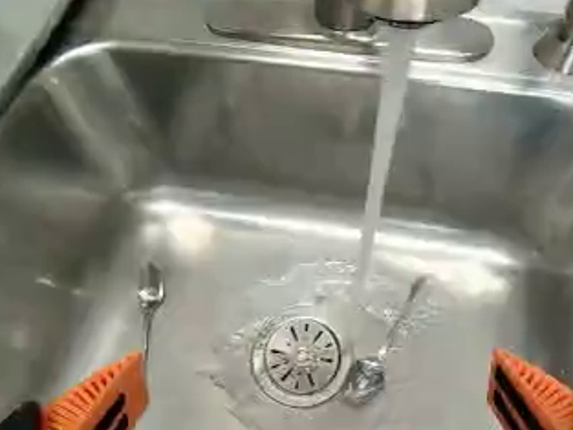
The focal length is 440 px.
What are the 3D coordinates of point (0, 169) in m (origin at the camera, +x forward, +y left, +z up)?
(0.376, 0.231, 0.035)

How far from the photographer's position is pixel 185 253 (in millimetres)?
537

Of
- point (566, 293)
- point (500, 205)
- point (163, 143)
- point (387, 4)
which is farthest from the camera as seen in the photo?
point (163, 143)

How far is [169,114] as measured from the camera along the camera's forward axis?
0.476 meters

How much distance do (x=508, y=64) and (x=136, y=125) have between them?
36.7 cm

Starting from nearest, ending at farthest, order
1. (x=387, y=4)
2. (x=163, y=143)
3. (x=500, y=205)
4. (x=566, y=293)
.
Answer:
(x=387, y=4)
(x=566, y=293)
(x=500, y=205)
(x=163, y=143)

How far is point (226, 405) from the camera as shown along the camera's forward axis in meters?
0.458

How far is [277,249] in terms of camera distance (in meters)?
0.530

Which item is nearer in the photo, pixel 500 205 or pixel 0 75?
pixel 0 75

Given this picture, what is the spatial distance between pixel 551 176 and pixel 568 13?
0.449 ft

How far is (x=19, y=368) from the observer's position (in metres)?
0.404

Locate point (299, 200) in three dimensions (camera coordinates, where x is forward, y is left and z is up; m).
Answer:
(0.526, -0.015, 0.015)

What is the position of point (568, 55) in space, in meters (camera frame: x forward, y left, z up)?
(0.369, -0.237, 0.133)

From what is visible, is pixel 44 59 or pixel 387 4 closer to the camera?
pixel 387 4

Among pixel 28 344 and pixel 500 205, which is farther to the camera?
pixel 500 205

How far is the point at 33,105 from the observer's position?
400 millimetres

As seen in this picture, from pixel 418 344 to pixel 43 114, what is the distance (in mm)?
431

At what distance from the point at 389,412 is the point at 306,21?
1.287 feet

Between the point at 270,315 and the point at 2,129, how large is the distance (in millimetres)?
305

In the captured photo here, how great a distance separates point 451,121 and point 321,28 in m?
0.143

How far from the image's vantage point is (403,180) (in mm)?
469

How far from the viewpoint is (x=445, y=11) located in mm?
161

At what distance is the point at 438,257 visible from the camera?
50.2 cm
